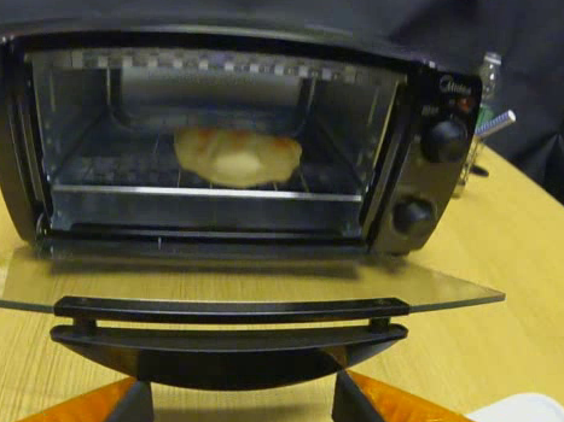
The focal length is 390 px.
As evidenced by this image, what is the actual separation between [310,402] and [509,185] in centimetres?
50.8

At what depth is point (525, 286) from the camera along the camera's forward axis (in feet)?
1.045

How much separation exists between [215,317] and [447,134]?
20.0 centimetres

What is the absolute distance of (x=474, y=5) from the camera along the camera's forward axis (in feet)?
2.177

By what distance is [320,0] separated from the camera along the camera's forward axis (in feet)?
2.079

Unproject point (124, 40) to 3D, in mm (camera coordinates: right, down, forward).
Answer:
(-85, -109, 182)

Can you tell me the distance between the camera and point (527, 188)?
0.537 meters

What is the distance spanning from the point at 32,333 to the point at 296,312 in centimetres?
18.4

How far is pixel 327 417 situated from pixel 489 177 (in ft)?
1.650

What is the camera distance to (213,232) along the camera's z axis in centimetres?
27.2

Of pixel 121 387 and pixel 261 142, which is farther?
pixel 261 142

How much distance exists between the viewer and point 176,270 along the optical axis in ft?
0.905

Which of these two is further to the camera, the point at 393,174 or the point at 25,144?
the point at 393,174

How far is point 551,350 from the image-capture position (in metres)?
0.246

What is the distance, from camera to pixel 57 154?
0.795ft

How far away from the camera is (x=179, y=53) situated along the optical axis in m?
0.194

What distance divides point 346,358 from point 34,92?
0.775 ft

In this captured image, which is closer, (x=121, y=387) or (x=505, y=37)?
(x=121, y=387)

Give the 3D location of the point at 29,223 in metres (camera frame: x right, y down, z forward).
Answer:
(-0.178, 0.009, 0.231)

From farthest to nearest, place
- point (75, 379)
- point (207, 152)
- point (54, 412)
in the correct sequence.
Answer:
point (207, 152), point (75, 379), point (54, 412)

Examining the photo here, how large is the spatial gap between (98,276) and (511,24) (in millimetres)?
970

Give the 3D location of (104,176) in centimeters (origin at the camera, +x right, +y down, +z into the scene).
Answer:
(-12.9, -2.9, 26.1)

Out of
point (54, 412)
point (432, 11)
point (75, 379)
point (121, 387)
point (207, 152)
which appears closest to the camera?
point (54, 412)
